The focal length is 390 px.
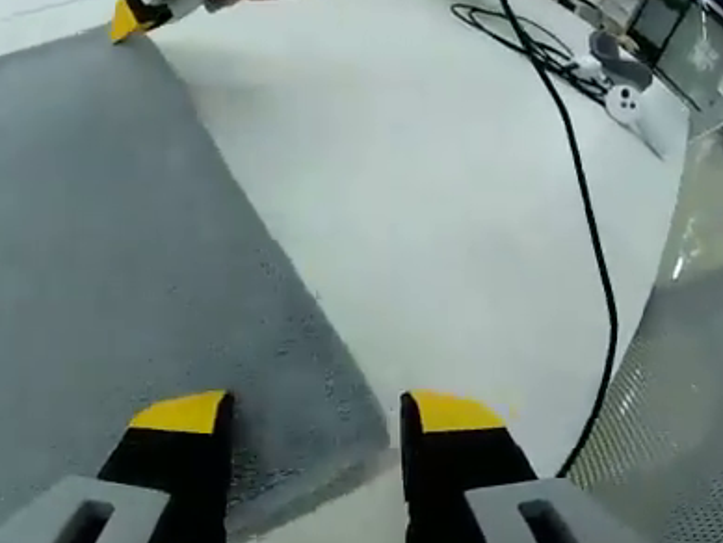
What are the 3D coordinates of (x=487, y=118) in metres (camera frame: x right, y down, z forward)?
(0.117, -0.136, 0.327)

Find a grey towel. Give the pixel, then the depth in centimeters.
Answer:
[12, 266], 12.7 centimeters

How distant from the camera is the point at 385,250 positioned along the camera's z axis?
205mm

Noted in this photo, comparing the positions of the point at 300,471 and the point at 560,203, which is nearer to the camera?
the point at 300,471

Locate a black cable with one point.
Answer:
(580,177)

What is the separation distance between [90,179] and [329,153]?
0.143m

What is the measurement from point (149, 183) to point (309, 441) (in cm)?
14.4

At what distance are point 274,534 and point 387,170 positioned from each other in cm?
20.8

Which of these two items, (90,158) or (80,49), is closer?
(90,158)

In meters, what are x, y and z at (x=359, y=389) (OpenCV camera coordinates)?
(0.000, 0.048, 0.155)

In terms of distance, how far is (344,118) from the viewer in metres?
0.261

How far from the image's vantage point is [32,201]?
0.146 metres

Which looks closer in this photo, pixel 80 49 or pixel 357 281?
pixel 357 281

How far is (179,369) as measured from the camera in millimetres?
132

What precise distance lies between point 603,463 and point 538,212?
18.0cm

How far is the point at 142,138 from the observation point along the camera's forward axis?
0.188m

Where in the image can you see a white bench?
(439, 192)

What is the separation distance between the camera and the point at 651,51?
4101 millimetres

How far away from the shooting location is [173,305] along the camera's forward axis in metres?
0.148

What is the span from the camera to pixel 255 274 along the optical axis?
0.168 meters
